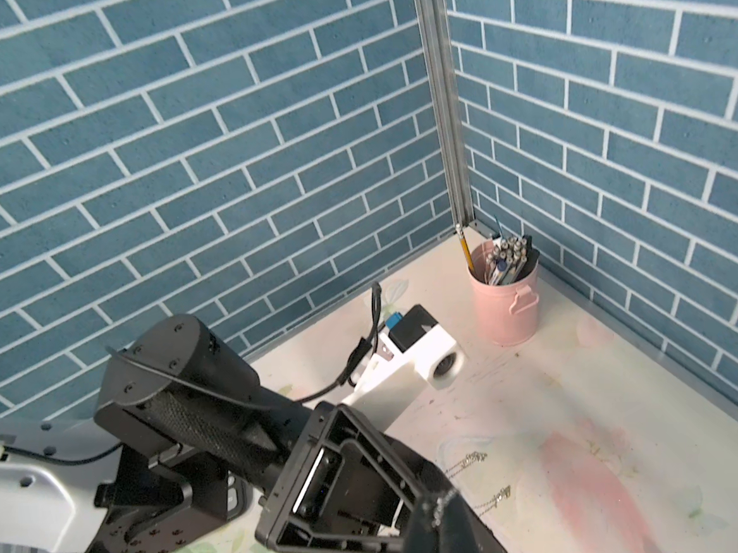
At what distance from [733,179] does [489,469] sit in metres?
0.38

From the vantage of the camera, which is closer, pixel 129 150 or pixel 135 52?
pixel 135 52

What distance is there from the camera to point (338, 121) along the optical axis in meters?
0.66

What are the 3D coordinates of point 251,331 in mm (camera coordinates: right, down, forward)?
(-197, 89, 775)

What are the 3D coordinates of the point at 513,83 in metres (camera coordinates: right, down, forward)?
(0.199, -0.246, 0.557)

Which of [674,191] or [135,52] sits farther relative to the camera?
[135,52]

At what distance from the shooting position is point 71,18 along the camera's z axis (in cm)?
48.0

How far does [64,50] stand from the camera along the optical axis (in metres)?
0.49

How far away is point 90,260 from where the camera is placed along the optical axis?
60.4 cm

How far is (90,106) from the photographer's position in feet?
1.72

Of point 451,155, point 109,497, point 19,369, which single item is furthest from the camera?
point 451,155

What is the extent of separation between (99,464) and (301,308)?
0.52 meters

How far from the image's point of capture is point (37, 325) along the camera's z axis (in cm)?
61.4

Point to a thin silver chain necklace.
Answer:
(437, 511)

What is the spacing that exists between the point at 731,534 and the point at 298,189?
662mm

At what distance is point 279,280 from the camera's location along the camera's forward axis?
2.458 ft

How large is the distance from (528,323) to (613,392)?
13.3cm

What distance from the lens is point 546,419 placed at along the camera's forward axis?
509mm
